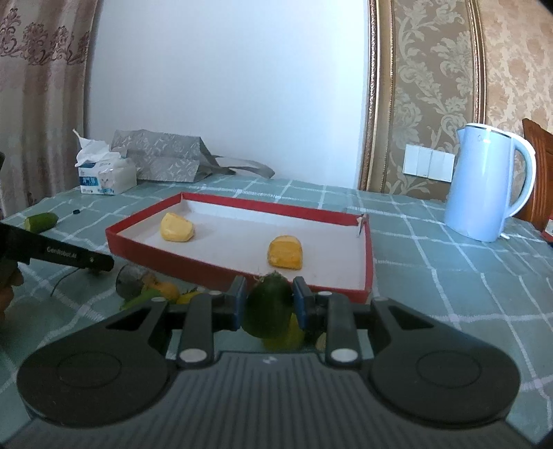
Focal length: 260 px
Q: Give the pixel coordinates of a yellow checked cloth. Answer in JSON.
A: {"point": null}
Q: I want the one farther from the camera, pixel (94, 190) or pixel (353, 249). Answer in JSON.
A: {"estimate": "pixel (94, 190)"}
